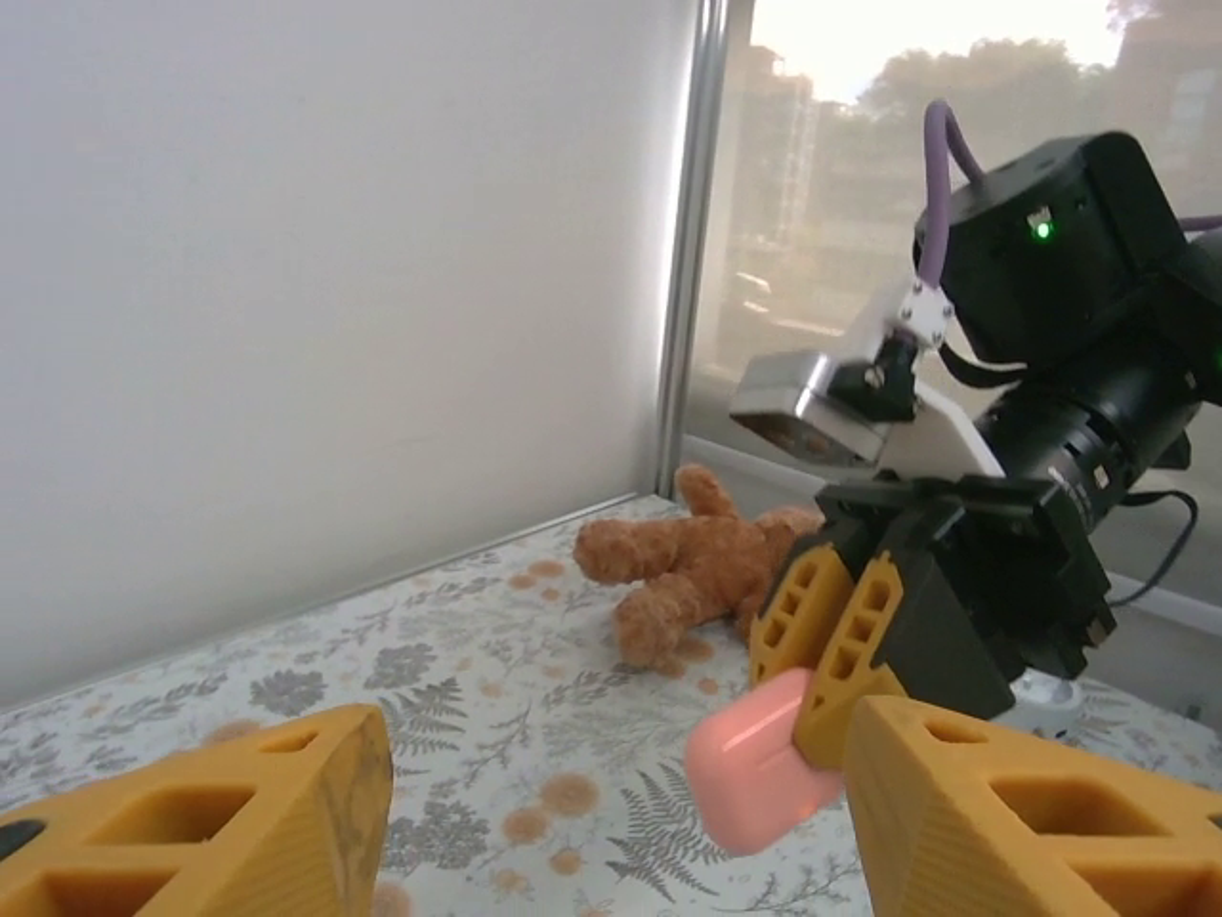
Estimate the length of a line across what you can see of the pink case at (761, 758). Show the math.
Actual size ≈ 4.1 cm
Edges: (730, 706), (800, 822)
Size in pixels = √((800 − 730)² + (822 − 706)²) = 135 px
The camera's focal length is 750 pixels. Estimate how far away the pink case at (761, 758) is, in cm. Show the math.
Distance = focal length × actual size ÷ size in pixels = 750 × 4.1 ÷ 135 = 22.8 cm
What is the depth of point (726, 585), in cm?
73.1
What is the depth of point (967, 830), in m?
0.063
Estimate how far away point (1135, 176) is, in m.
0.250
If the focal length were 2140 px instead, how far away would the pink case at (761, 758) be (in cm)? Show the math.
Distance = focal length × actual size ÷ size in pixels = 2140 × 4.1 ÷ 135 = 65.0 cm
